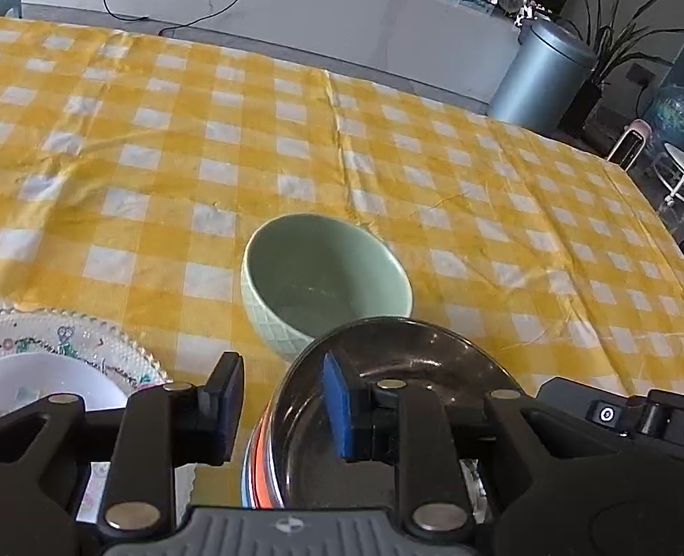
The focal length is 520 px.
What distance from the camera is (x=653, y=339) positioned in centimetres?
46.0

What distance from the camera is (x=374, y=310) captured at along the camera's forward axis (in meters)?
0.313

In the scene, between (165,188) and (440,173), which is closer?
(165,188)

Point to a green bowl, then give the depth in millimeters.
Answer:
(325, 279), 322 millimeters

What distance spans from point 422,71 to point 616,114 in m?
1.151

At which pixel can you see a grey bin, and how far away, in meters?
[541, 71], 1.477 meters

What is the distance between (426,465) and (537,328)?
14.12 inches

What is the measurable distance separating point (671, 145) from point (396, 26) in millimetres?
1373

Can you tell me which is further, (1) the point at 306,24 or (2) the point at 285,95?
(1) the point at 306,24

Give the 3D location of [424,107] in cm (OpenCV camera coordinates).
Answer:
(10.1, -20.0, 59.6)

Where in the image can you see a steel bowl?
[306, 440]

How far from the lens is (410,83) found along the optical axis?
5.394 feet

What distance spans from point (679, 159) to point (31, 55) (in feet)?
7.442

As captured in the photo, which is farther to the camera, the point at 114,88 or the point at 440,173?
the point at 440,173

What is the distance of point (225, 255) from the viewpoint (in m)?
0.336

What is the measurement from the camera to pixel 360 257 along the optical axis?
31.9 cm

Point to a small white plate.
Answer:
(32,394)

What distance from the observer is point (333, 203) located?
0.411 metres

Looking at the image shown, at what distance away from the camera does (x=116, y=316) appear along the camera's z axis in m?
0.275

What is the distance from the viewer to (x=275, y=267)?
0.987 feet

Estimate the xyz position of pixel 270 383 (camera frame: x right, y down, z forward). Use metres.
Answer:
(-0.039, 0.059, 0.285)
